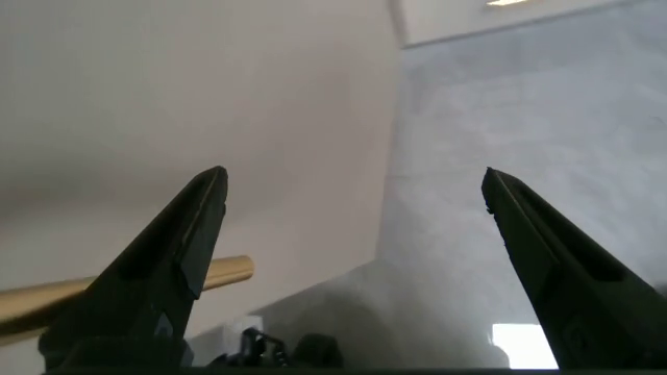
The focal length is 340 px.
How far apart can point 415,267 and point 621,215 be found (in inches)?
14.88

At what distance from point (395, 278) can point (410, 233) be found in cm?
9.5

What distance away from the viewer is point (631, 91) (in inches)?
23.90

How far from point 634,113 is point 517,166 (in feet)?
0.695

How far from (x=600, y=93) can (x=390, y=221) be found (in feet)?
1.500

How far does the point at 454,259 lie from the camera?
653mm

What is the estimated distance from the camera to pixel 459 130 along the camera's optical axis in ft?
2.271

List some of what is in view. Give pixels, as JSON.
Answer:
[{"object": "handle", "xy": [228, 271]}]

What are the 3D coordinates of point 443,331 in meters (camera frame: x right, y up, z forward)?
(0.214, -0.277, 0.646)

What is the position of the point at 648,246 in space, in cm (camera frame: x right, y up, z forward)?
(54.6, -10.2, 57.8)

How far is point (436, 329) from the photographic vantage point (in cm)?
65.0

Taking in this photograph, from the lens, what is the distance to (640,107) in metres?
0.601

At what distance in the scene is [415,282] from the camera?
0.671 meters

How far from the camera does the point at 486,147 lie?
2.215ft

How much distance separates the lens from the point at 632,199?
0.600 metres
